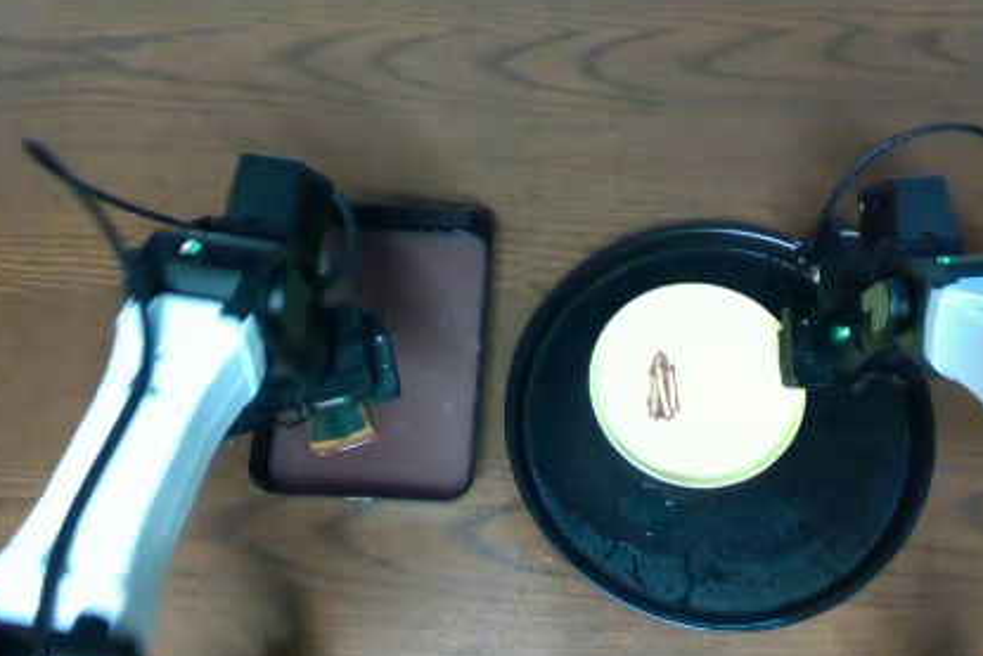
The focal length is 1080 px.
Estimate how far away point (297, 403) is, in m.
0.72
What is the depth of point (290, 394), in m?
0.70
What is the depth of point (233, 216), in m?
0.62
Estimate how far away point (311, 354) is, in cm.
67.5
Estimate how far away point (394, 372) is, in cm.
74.1
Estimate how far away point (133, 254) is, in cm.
57.2
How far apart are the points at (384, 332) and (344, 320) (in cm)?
3.5
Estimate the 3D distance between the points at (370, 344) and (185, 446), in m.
0.26
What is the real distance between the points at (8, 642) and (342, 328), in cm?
33.8
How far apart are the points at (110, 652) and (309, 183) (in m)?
0.32
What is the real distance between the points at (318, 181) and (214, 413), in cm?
19.1
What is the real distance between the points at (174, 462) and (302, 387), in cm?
21.3
